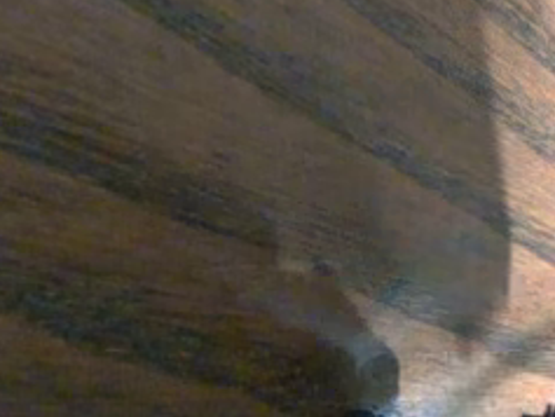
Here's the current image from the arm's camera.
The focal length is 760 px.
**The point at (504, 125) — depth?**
The point at (504, 125) sits about 88 millimeters away.

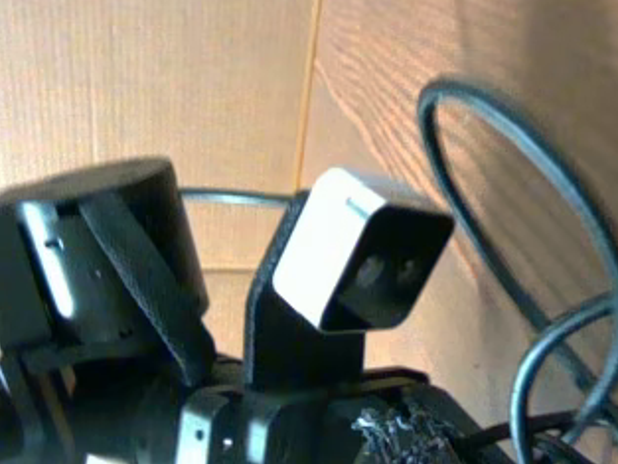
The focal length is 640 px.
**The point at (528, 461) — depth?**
The point at (528, 461) sits about 163 millimeters away.

